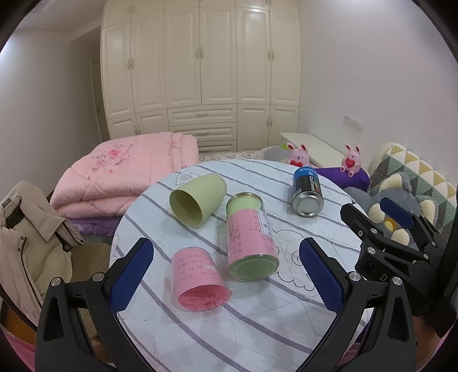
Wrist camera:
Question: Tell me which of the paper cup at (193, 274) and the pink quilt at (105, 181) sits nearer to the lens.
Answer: paper cup

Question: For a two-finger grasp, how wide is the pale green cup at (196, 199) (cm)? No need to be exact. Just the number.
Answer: 7

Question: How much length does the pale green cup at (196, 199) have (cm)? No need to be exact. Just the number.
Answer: 12

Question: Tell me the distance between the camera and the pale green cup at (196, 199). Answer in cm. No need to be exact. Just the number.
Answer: 28

